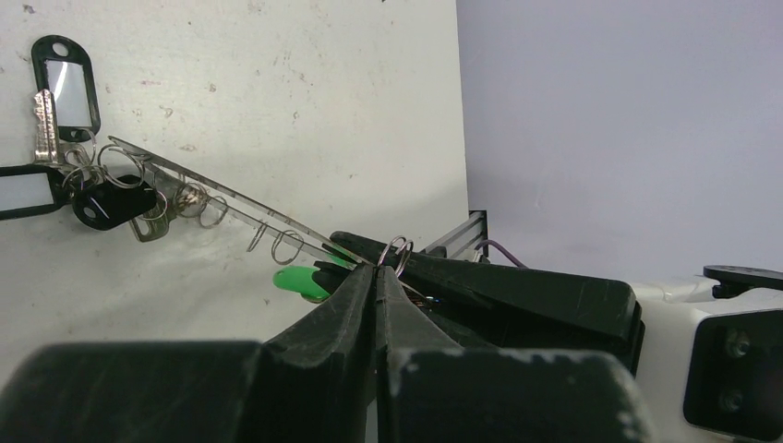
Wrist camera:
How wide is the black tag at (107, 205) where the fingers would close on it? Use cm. 2.2 cm
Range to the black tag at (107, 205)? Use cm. 19.7 cm
